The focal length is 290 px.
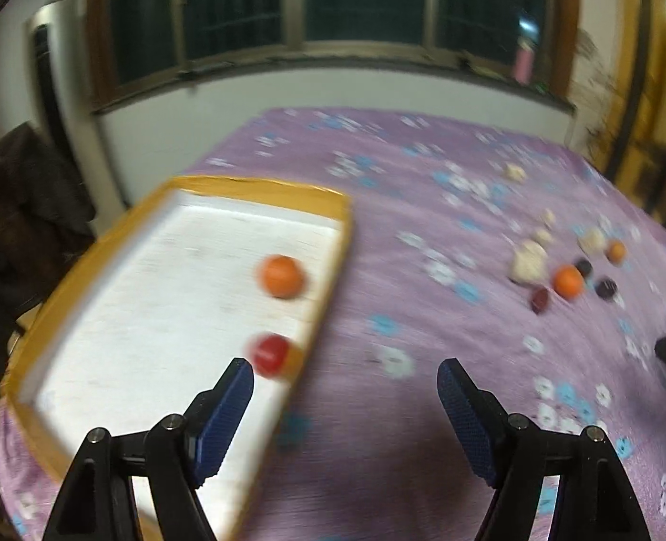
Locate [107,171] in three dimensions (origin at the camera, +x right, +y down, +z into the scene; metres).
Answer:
(-1.360, -0.608, 1.316)

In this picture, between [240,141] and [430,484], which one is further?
[240,141]

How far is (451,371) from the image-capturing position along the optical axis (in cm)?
9.5

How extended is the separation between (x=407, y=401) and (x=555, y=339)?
13.8 cm

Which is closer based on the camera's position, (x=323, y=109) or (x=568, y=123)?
(x=323, y=109)

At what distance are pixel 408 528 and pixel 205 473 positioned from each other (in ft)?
0.39

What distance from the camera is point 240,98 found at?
1.16 m

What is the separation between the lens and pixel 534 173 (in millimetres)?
397

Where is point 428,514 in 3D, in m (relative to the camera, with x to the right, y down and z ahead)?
(0.050, 0.130, 0.111)

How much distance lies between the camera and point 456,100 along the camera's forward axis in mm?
1031

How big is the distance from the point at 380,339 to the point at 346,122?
44.4cm

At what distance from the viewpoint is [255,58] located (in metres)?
1.07

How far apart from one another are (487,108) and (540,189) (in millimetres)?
947

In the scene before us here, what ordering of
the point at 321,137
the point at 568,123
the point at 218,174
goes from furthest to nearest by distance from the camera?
the point at 568,123 → the point at 321,137 → the point at 218,174

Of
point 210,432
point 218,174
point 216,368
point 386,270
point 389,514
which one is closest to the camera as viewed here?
point 210,432

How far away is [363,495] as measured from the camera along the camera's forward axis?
0.12m

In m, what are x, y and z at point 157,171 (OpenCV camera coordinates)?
(-1.057, -0.601, 1.473)

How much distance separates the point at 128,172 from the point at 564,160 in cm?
211.9

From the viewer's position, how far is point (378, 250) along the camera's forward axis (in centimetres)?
26.2

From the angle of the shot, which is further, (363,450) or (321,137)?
(321,137)

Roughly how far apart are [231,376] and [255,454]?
8.0cm

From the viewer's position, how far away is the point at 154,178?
4.937 ft

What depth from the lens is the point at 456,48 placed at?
3.263 ft
